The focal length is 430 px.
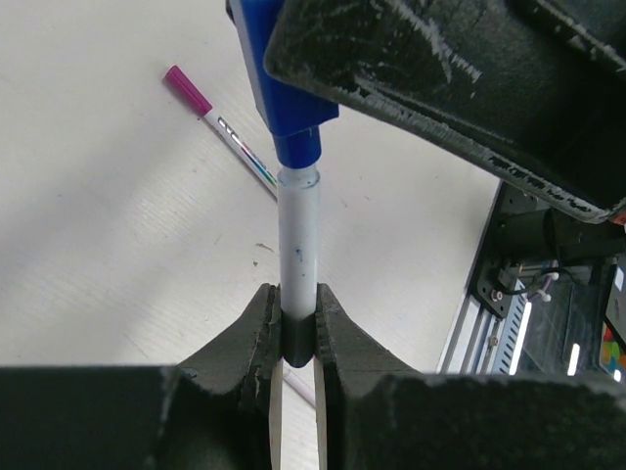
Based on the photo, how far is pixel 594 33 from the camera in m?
0.066

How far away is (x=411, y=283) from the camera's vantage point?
441 millimetres

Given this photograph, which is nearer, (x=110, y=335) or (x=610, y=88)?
(x=610, y=88)

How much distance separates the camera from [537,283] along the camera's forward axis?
57.3 centimetres

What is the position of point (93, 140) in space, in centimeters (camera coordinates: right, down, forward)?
(-14.8, -6.4, 28.2)

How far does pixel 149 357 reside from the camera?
0.283 metres

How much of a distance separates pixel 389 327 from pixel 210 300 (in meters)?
0.186

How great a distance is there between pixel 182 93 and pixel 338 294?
0.695 feet

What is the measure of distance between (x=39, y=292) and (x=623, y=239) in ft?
1.679

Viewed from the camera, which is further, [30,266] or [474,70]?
[30,266]

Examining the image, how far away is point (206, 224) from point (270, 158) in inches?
3.26

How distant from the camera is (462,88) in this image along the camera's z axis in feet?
0.218

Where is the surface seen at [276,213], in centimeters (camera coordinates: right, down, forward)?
(-3.1, -1.8, 35.7)

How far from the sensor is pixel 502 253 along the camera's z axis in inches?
20.92

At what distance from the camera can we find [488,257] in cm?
51.6

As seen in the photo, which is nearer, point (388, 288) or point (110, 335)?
point (110, 335)

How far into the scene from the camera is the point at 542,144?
8.2 centimetres

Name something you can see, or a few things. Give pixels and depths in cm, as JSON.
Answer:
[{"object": "blue cap", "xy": [294, 149], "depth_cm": 8.5}, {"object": "pen", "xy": [296, 236], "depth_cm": 9.6}]
